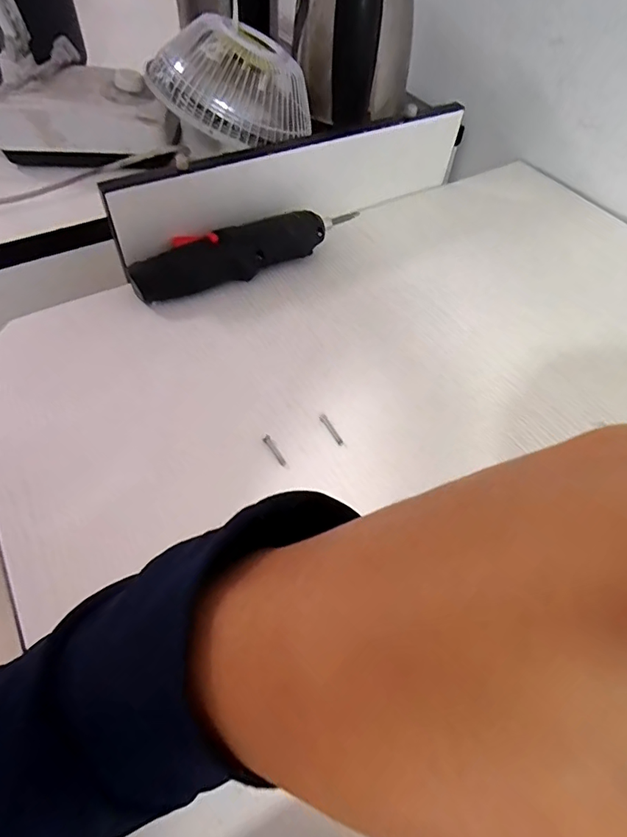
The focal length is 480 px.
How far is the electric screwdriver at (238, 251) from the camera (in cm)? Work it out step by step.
Edges: (128, 279), (327, 227)
True span parallel to the image plane ~ 20.0 cm
Apparent span = sqrt((327 - 128)**2 + (279 - 227)**2) = 206 px
Depth = focal length * true span / apparent span = 480 * 20.0 / 206 = 46.6 cm
